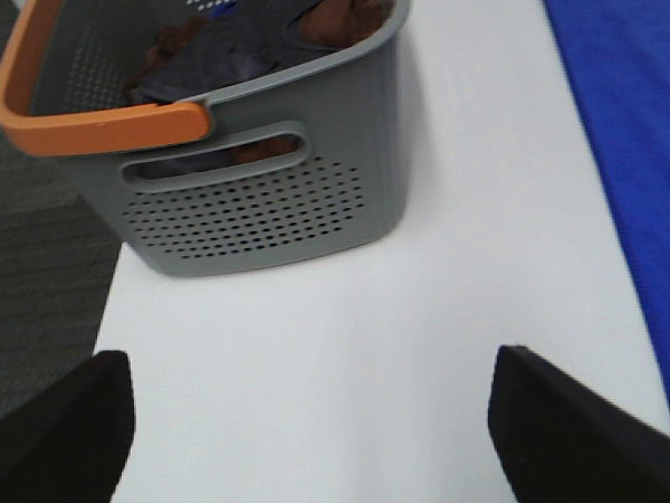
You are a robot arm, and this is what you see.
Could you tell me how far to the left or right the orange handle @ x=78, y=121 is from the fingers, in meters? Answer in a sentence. Centering the tool tip on the orange handle @ x=78, y=121 calls for a sideways translation of 0.126 m left.
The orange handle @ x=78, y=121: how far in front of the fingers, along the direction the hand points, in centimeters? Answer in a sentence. The along-axis distance from the fingertips to the orange handle @ x=78, y=121 works out to 21.3 cm.
